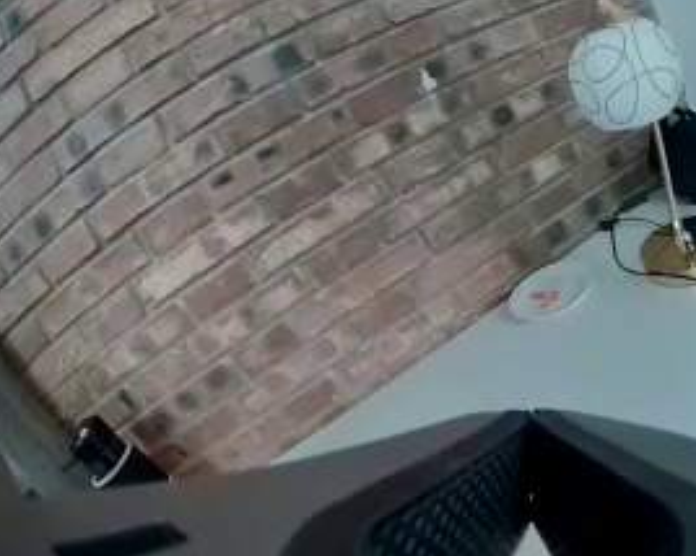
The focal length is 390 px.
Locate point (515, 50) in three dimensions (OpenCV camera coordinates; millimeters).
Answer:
(250, -381, 548)

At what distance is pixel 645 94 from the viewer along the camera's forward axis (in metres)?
0.28

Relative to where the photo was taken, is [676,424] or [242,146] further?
[242,146]

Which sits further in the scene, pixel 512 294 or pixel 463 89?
pixel 512 294

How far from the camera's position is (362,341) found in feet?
2.22

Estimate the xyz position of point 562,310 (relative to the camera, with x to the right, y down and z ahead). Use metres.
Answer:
(0.311, 0.057, 0.532)

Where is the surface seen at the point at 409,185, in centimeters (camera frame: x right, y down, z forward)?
(8.9, -14.3, 61.0)

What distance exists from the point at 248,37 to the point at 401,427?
59.7 cm

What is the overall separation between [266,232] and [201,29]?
1.000ft

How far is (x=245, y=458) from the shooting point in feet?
2.39

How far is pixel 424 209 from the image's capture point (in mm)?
621

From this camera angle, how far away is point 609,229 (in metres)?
0.62

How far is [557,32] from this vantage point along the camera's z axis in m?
0.54

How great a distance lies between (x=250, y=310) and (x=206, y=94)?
317 mm

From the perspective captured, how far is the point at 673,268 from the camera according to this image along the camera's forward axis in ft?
1.31

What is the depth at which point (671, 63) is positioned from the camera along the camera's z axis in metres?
0.26

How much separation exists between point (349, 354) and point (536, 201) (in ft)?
1.36

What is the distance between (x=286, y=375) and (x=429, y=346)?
0.24 meters

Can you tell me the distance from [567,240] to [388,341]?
37.4cm

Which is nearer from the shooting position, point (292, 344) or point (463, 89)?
point (463, 89)

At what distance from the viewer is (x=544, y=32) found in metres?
0.54
